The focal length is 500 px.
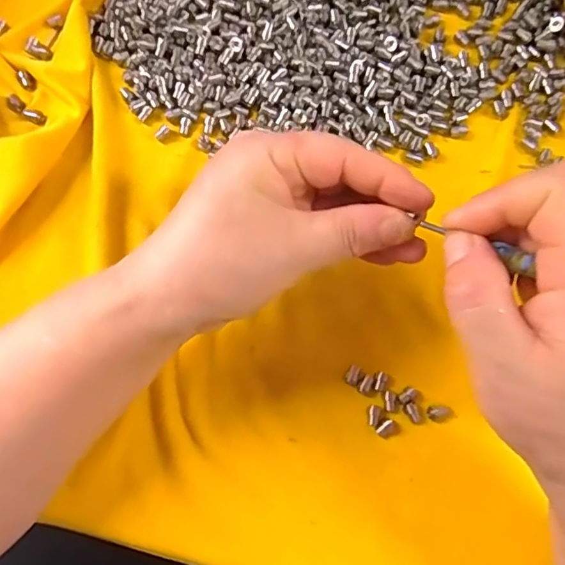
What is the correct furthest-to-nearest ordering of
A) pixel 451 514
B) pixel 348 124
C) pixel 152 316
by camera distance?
pixel 348 124, pixel 451 514, pixel 152 316

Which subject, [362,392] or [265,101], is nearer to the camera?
[362,392]

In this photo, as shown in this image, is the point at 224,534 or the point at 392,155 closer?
the point at 224,534

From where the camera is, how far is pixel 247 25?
0.316 meters

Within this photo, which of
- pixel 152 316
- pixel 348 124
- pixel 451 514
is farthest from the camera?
pixel 348 124

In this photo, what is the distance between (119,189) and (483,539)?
26.2 cm

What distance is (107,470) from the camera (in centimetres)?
25.6

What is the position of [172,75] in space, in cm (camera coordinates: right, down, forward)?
(-6.7, -12.6, 30.7)

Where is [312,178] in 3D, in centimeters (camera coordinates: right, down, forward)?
(1.1, -4.0, 19.5)

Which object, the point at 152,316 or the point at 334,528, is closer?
the point at 152,316

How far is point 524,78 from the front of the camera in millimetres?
306

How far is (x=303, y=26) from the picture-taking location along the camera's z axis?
31.0 centimetres

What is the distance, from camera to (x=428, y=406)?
261 mm

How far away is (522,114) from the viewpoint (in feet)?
0.989

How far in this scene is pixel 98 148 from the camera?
0.958 feet

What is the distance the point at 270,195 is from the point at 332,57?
153mm

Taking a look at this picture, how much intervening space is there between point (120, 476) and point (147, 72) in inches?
9.12

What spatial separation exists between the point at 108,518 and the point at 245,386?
0.094 metres

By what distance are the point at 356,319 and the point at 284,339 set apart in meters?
0.040

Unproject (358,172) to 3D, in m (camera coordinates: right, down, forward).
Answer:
(0.029, -0.042, 0.194)

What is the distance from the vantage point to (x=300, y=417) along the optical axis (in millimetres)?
262

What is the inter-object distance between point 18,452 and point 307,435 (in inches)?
5.21

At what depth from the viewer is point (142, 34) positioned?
1.023 ft
